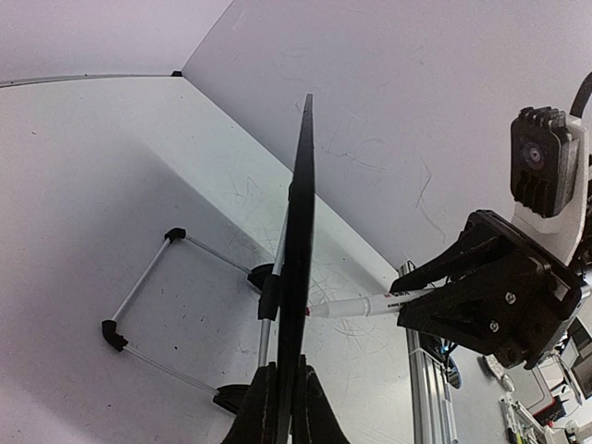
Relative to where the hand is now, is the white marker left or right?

right

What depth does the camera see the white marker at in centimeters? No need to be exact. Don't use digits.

fifteen centimetres

